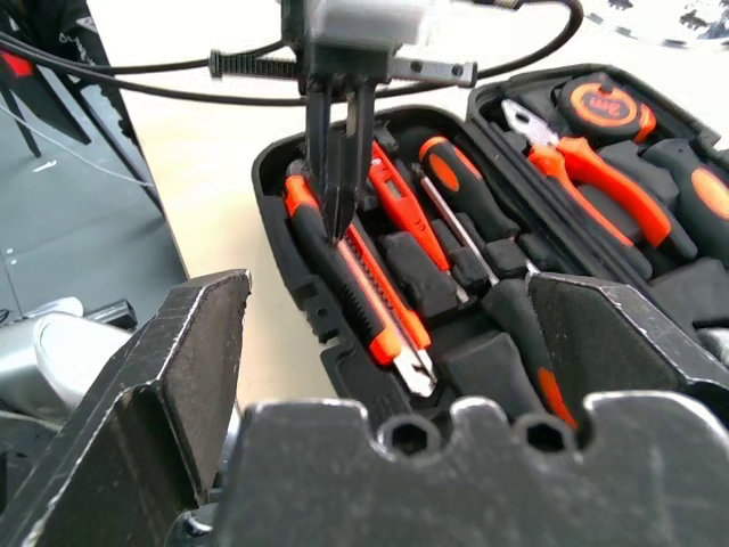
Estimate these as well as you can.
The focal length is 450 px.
Taking 40 centimetres as the threshold, is the surface at column 441, row 235 beyond it from the camera?
No
Which sits further from the lens, the utility knife at column 358, row 285 or the black-orange handle at column 456, row 195?
The black-orange handle is the farther one.
Depth to the surface at column 197, row 418, please. A rough figure will do.
7 centimetres or so.
